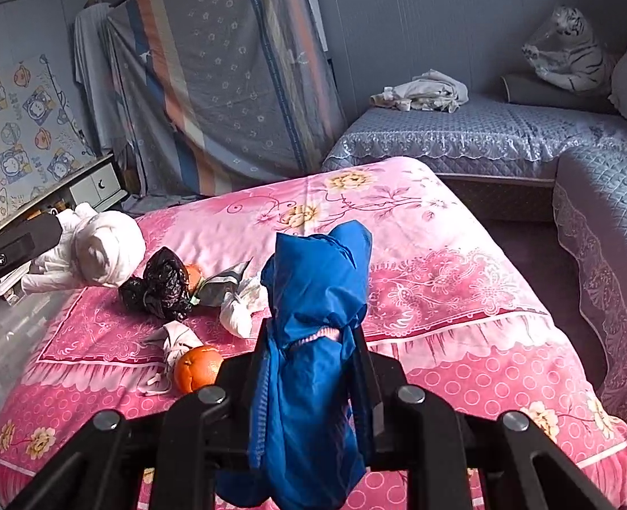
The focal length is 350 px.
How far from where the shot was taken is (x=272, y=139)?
202.8 cm

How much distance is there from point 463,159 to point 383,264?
3.328 ft

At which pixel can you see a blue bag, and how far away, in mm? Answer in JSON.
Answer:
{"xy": [312, 324], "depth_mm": 107}

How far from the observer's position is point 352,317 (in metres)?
0.11

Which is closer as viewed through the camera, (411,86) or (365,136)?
(365,136)

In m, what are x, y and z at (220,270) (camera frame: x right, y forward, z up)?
(-0.143, 0.527, -0.024)

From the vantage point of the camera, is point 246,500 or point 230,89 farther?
point 230,89

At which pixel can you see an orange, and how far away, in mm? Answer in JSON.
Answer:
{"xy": [197, 368], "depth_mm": 330}

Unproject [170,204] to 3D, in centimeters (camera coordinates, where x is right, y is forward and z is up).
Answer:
(-105.8, 242.9, 37.1)

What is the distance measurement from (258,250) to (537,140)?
1.19 meters

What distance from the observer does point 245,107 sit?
77.25 inches

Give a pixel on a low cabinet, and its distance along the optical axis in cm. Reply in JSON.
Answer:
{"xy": [96, 188], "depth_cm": 249.5}

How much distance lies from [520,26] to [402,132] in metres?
1.26

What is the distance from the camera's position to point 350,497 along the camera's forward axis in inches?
8.40

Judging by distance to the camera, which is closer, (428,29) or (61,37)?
(428,29)

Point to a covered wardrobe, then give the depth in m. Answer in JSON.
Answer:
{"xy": [221, 79], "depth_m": 1.905}

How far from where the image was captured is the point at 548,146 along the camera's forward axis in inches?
42.55

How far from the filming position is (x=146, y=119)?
89.13 inches

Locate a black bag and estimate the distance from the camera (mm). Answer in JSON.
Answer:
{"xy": [159, 287], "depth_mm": 433}

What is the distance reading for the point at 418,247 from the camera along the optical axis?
46.1 centimetres

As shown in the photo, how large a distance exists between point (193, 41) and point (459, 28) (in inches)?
65.23

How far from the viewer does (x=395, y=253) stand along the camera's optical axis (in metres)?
0.47

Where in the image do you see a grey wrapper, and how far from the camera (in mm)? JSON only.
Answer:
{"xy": [221, 287], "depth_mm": 441}
